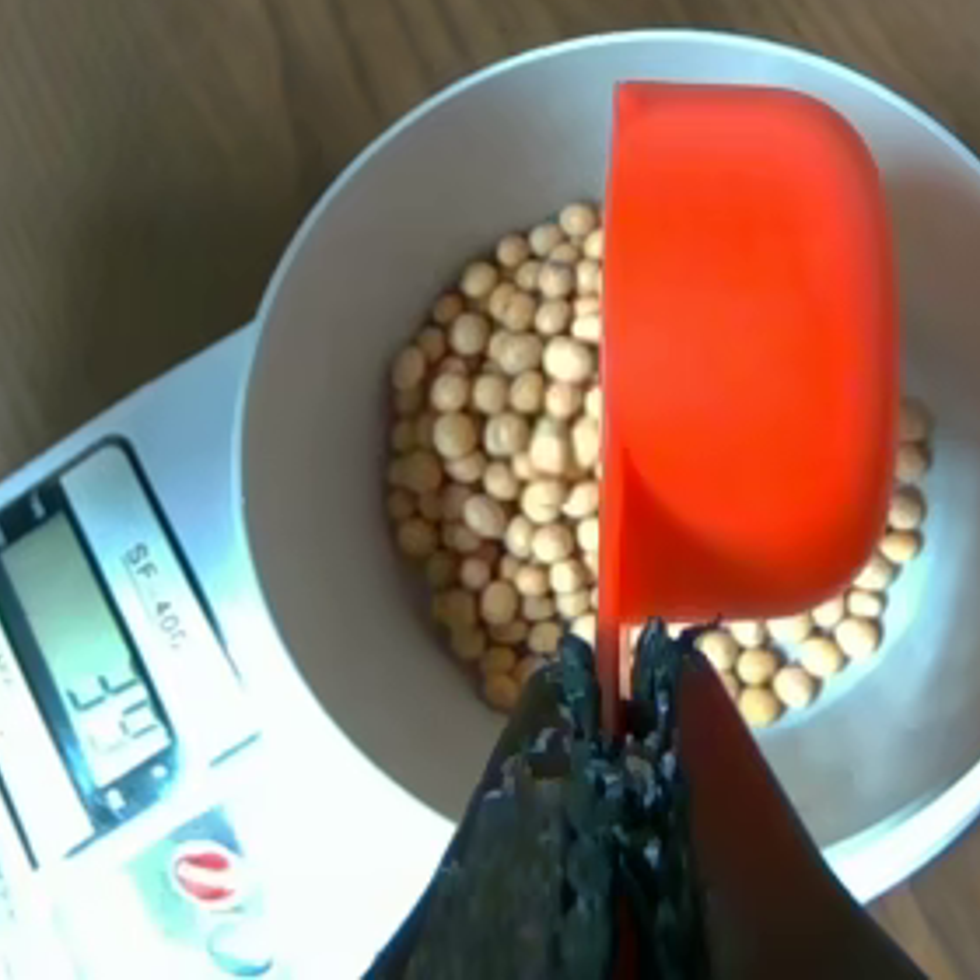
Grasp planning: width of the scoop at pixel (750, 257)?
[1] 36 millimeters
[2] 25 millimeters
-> [2] 25 millimeters
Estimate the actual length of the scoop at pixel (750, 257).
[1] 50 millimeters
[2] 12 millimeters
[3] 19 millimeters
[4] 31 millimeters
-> [1] 50 millimeters
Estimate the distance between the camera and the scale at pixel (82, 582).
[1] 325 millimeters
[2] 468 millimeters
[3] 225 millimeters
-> [3] 225 millimeters
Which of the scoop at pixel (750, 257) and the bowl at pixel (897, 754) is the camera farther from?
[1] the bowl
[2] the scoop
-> [1] the bowl
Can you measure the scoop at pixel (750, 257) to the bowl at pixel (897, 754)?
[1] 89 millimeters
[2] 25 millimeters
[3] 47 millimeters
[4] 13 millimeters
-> [1] 89 millimeters
